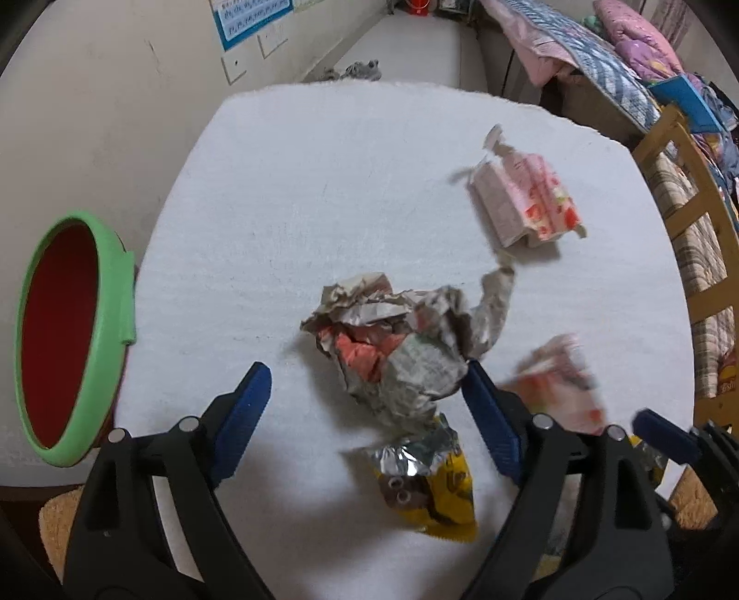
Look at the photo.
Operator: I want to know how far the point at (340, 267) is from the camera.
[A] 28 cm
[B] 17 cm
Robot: B
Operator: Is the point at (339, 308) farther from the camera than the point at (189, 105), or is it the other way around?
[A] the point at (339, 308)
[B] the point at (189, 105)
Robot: B
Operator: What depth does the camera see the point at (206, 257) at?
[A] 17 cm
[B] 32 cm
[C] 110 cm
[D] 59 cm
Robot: A
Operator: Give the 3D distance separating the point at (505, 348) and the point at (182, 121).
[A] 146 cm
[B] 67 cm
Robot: B
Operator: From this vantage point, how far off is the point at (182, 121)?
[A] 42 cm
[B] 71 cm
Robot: A
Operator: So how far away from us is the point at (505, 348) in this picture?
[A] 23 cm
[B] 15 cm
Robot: B
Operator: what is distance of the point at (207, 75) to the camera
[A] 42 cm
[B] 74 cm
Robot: A
